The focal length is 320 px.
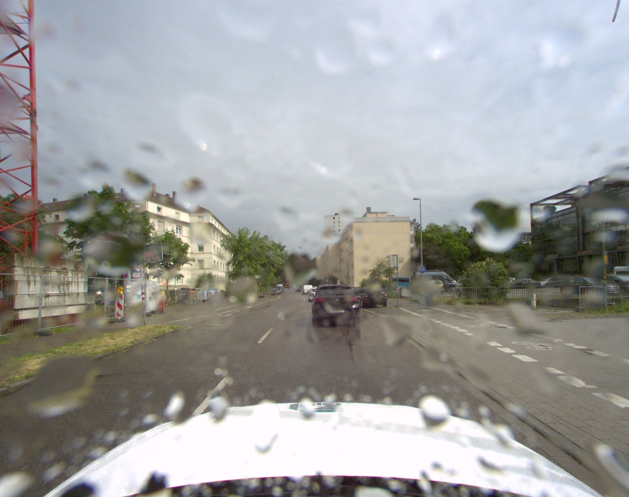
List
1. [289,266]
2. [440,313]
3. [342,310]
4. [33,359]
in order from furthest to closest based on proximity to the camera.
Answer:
[289,266], [440,313], [342,310], [33,359]

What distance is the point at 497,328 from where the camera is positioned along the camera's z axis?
9.56 metres

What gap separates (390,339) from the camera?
810 cm

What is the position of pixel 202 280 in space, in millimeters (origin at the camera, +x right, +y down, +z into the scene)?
(-16595, 4791, 46655)

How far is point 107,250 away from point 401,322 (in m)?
21.1

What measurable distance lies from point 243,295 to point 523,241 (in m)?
54.5

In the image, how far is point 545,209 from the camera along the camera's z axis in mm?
65890

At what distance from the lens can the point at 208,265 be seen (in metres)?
61.1

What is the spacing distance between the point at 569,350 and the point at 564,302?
17.9 m

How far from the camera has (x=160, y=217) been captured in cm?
5434

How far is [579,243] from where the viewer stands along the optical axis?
181 ft

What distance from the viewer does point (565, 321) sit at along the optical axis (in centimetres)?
1095

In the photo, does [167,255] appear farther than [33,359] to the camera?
Yes

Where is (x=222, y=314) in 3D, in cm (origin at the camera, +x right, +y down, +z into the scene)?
(-538, 385, 1841)

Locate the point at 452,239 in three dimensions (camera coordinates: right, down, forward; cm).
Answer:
(3220, -187, 7542)

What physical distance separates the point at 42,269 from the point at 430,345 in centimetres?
1500

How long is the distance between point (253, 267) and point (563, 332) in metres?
43.3

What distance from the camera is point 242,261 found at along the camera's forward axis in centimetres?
4941

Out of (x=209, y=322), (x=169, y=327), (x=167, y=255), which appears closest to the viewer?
(x=169, y=327)

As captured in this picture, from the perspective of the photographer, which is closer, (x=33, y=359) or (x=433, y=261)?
(x=33, y=359)

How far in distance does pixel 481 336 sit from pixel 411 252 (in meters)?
64.1

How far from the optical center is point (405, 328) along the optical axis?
33.1 ft

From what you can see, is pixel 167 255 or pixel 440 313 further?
pixel 167 255
